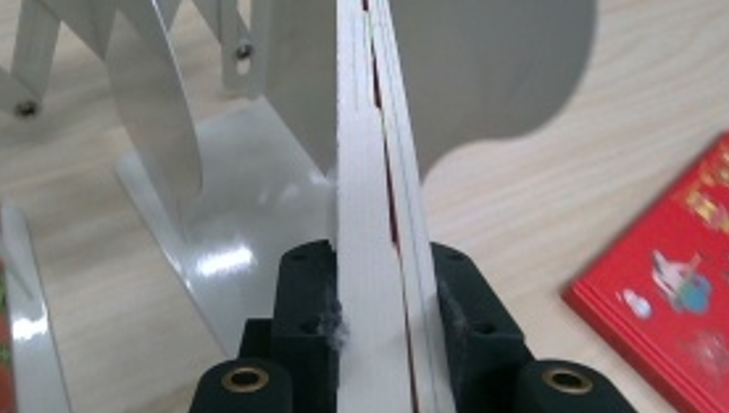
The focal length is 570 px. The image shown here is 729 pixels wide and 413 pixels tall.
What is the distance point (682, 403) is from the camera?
0.251 meters

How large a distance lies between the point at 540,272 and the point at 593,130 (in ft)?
0.348

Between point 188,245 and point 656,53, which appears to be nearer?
point 188,245

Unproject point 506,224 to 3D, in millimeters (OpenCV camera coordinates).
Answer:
(70, 10, 292)

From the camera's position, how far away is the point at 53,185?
252mm

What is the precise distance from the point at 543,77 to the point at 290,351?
11.2cm

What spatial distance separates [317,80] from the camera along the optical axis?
0.258 m

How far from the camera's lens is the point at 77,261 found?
0.773 ft

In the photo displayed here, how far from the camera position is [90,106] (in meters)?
0.279

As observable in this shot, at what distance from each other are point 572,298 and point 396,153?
180 mm

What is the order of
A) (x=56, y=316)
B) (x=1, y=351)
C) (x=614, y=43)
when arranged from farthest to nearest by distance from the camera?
(x=614, y=43) > (x=56, y=316) > (x=1, y=351)

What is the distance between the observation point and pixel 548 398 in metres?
0.067

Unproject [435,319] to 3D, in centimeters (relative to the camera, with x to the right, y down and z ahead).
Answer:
(1.1, 1.8, 8.9)

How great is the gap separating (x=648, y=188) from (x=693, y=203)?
0.023 m

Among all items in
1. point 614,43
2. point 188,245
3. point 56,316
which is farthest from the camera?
point 614,43

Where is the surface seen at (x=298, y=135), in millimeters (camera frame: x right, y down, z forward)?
(-34, -35, 289)

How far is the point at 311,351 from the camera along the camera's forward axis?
3.01 inches

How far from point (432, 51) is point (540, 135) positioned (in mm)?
163

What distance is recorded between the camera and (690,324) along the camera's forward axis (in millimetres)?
269

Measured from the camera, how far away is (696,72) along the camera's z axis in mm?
387

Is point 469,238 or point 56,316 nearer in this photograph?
point 56,316

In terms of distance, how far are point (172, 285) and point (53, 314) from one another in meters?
0.048

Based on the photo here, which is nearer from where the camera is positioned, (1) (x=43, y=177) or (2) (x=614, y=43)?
(1) (x=43, y=177)
